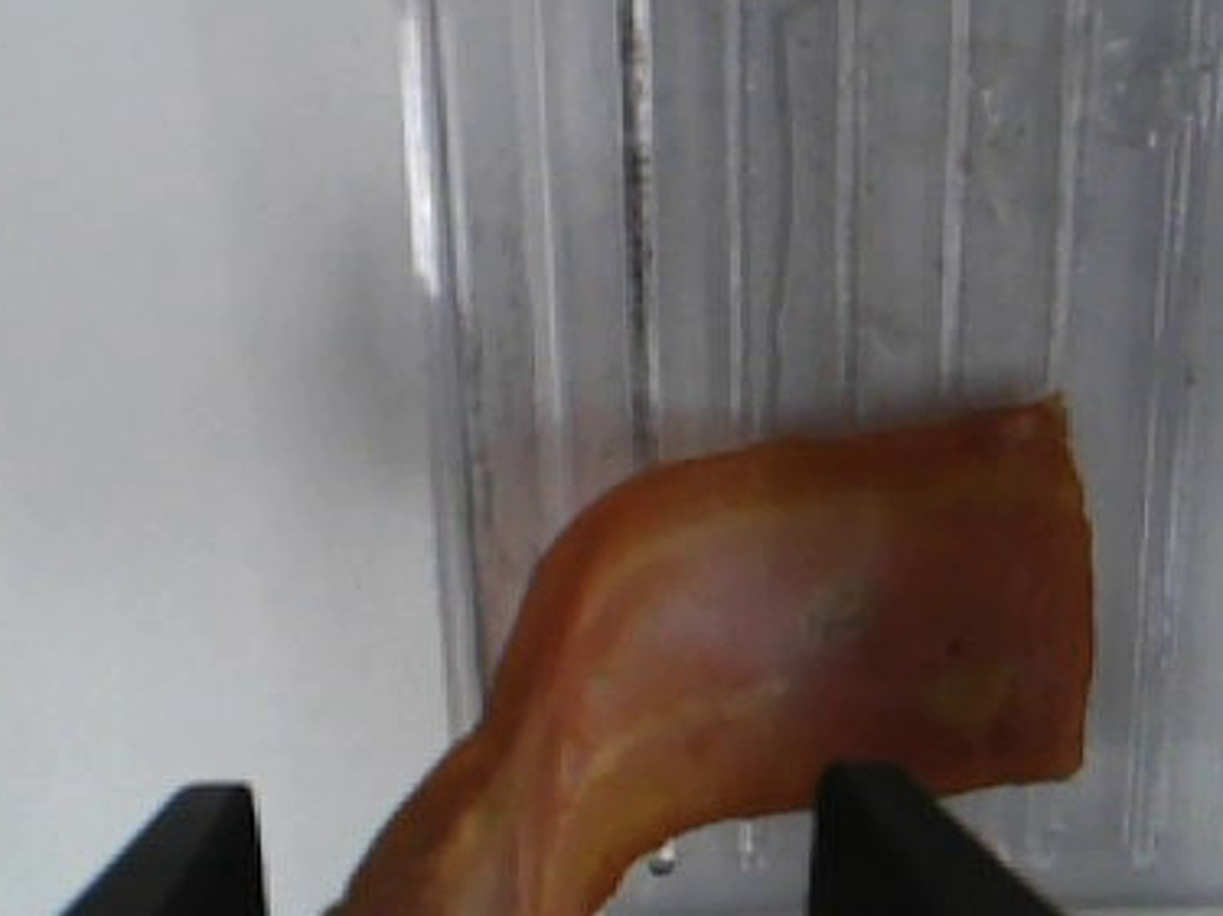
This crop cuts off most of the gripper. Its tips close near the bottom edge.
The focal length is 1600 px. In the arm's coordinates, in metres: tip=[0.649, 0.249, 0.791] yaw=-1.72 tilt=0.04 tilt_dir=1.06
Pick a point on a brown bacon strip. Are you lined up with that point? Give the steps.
Brown bacon strip: pixel (790, 640)
Spot straight below the gripper: (523, 843)
Gap right in the image ≈ 0.028 m
Gap up in the image ≈ -0.006 m, ignoring height (the point only appears above the landing spot because of the viewpoint)
Image right, in the arm's axes = (cos(yaw), sin(yaw)) = (cos(-1.72), sin(-1.72)) = (-0.149, -0.989)
Image up, in the arm's axes = (-sin(yaw), cos(yaw)) = (0.989, -0.149)
Move = gap right × image right + gap up × image up = 0.028 × (-0.149, -0.989) + (-0.006) × (0.989, -0.149) = (-0.010, -0.027) m
Goal = tip + move = (0.649, 0.249) + (-0.010, -0.027) = (0.639, 0.222) m
Length of the move = √((-0.010)² + (-0.027)²) = 0.029 m
Lined up (within 0.02 m)? 0.029 ≥ 0.02, so no
